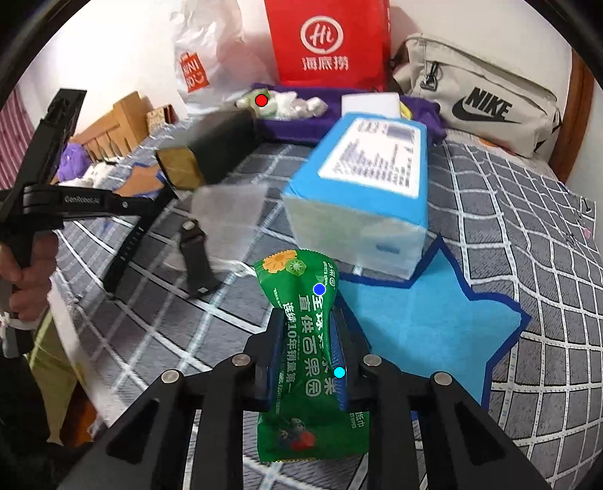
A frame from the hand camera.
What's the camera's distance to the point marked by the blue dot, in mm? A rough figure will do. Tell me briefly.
Around 124 millimetres.
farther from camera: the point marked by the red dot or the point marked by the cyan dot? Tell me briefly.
The point marked by the red dot, I'd say.
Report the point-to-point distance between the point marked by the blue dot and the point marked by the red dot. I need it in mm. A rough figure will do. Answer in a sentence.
I'd say 365 millimetres.
